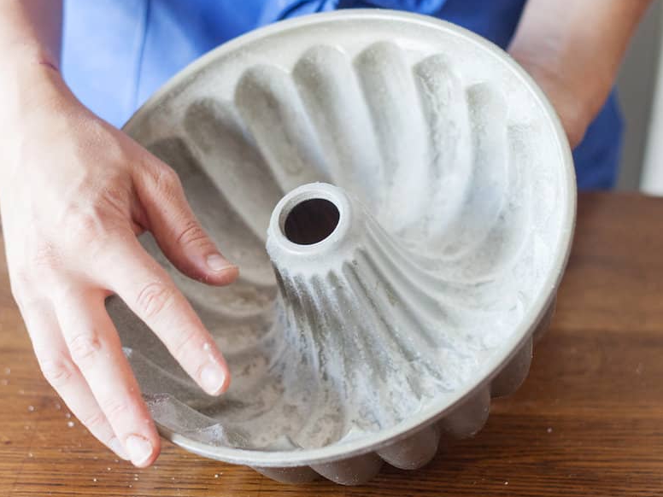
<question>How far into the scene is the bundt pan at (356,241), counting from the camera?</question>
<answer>About 25.0 inches.</answer>
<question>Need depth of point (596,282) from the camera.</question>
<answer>About 30.2 inches.</answer>
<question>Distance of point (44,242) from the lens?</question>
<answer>About 24.6 inches.</answer>
